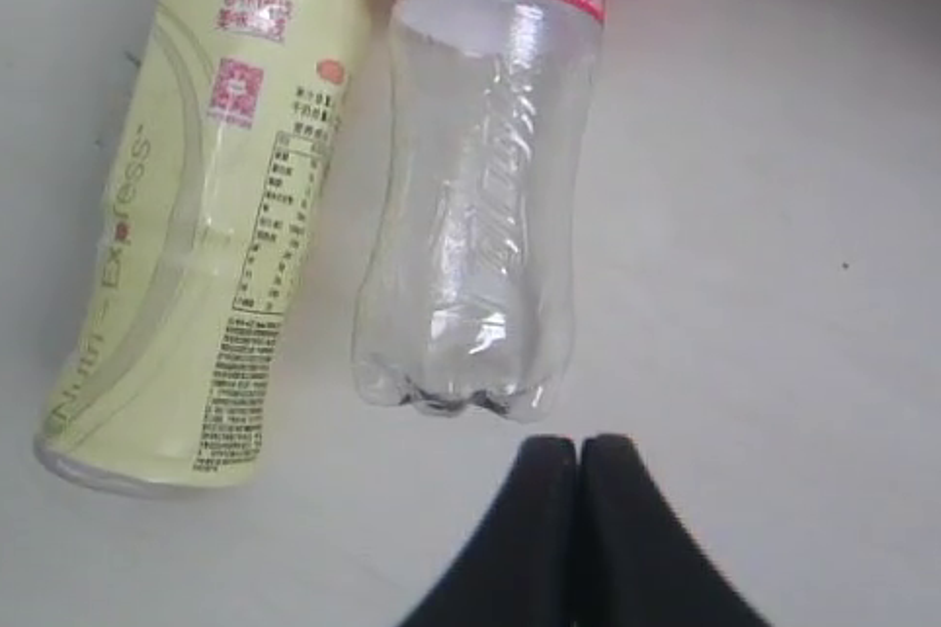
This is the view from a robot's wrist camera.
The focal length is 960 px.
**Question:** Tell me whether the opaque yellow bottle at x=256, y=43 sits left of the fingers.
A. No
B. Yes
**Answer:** B

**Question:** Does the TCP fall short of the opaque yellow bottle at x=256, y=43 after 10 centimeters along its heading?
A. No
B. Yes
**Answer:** B

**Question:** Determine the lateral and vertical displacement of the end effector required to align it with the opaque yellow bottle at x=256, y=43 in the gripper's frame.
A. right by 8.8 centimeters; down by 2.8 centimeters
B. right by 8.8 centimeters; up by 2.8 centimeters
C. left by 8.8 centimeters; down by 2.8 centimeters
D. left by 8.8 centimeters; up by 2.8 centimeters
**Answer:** D

